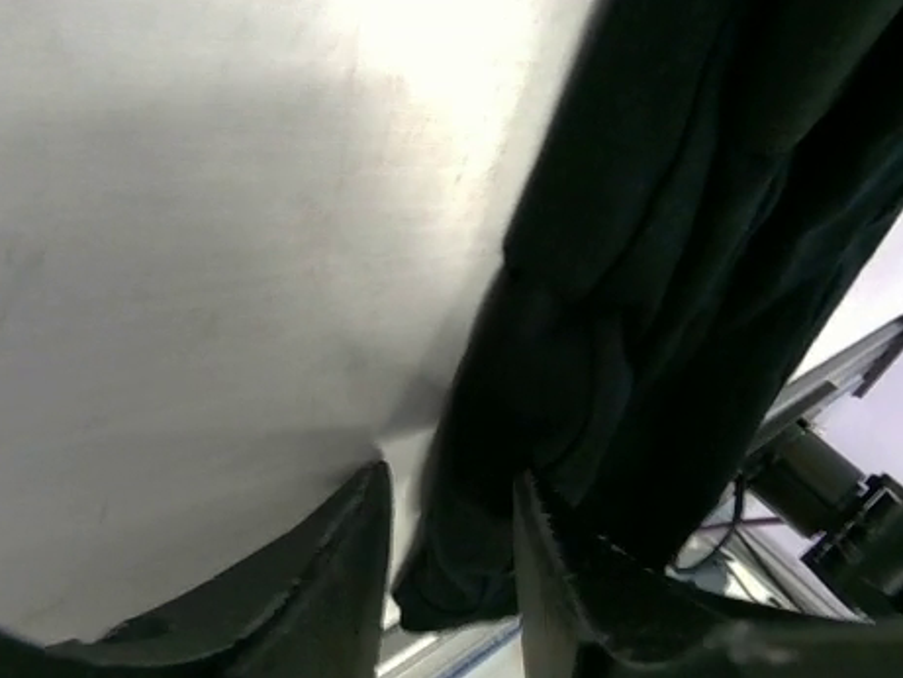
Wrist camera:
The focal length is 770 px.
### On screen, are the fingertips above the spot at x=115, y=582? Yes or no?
yes

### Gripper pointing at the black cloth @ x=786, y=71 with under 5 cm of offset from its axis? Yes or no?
no

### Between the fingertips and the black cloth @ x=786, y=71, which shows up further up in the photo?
the black cloth @ x=786, y=71

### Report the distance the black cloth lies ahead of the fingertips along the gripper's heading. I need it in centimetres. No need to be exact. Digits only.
3

